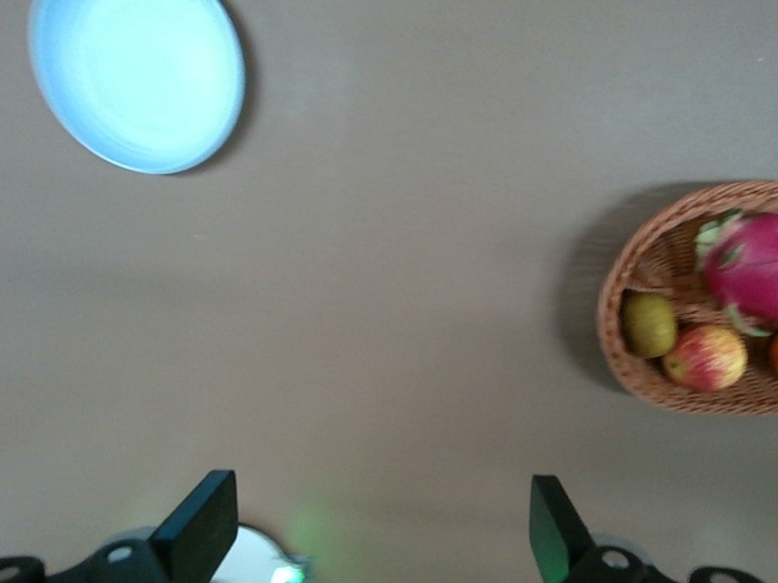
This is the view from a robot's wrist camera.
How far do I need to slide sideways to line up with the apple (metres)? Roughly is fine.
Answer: Roughly 0.30m right for the apple.
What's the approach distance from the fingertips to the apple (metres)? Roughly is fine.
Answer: 0.33m more.
